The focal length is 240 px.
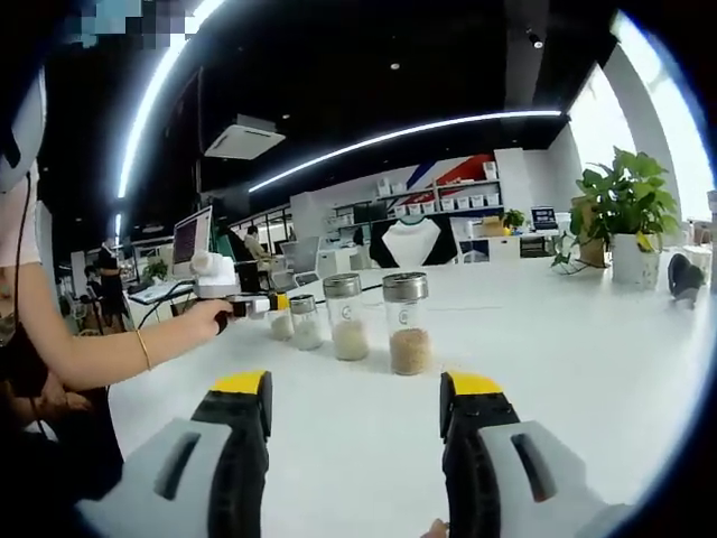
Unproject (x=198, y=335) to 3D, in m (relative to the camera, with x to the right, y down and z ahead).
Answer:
(-0.230, 0.099, 0.280)

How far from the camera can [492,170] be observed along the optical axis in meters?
3.908

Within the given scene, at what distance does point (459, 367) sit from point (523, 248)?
332.2cm

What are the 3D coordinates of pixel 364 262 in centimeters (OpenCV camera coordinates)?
(15.8, -9.6, 423.4)

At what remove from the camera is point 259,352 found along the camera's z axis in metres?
0.383

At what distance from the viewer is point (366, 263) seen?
4282 mm

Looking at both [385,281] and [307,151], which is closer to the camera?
[385,281]

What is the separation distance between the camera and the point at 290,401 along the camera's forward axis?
0.785 ft

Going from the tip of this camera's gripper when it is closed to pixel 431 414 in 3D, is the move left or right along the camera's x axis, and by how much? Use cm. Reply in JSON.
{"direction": "right", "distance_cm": 6.3}

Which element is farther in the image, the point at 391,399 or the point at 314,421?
the point at 391,399

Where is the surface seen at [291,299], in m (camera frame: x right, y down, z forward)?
(-0.107, 0.053, 0.384)

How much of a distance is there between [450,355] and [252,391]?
0.282m

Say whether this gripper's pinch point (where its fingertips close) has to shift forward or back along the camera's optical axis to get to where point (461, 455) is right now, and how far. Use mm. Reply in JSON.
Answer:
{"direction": "back", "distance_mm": 77}

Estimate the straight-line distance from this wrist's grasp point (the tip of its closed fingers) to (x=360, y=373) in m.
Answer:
0.184

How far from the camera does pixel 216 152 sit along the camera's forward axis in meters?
2.712

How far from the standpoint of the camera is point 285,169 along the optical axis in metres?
4.439

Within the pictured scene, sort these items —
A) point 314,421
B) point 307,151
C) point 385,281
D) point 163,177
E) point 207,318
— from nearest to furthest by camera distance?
point 314,421, point 385,281, point 207,318, point 163,177, point 307,151

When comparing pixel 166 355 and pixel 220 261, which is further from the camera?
pixel 220 261

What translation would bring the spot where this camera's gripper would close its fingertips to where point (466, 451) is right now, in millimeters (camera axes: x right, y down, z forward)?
(22, 0, -78)

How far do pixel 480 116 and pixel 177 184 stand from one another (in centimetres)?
378.0

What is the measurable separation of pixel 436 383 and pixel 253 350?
1.063 feet

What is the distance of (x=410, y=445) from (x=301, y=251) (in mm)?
2326

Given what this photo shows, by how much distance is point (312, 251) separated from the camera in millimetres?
2341

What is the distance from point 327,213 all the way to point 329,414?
18.334ft

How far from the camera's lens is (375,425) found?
0.189 metres

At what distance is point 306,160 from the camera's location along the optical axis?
168.33 inches

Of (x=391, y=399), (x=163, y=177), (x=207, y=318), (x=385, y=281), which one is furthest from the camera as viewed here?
(x=163, y=177)
